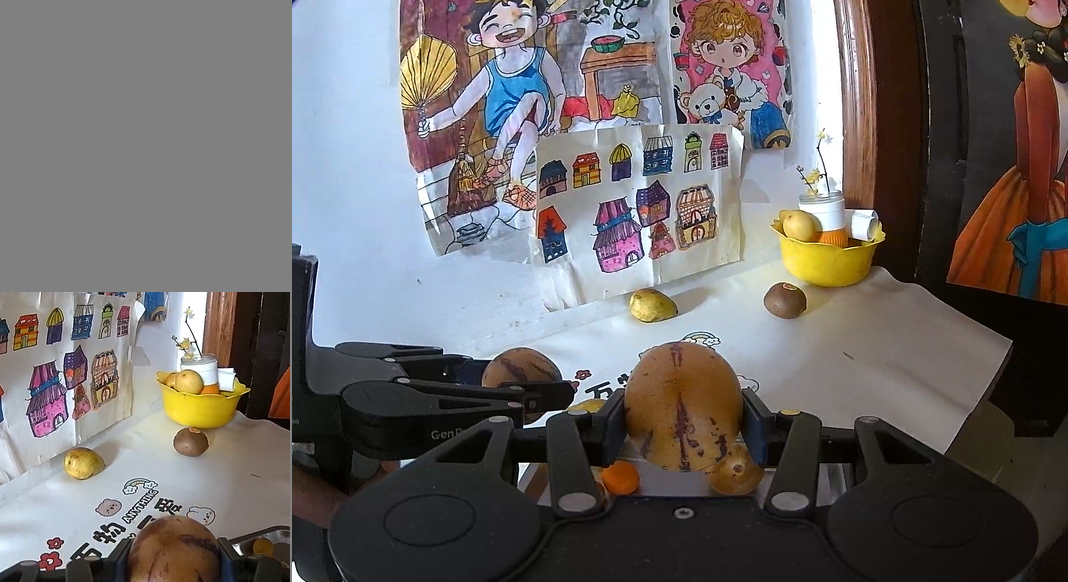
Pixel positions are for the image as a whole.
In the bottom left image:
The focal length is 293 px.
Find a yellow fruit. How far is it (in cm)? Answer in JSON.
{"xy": [189, 381], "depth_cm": 56.1}
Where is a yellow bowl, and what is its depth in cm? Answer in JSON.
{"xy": [198, 406], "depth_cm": 59.8}
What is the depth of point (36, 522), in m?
0.366
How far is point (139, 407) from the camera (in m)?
0.663
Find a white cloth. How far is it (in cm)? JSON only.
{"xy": [269, 469], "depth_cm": 53.9}
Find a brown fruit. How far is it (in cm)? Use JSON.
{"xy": [189, 442], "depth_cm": 53.4}
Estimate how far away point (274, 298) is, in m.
0.771
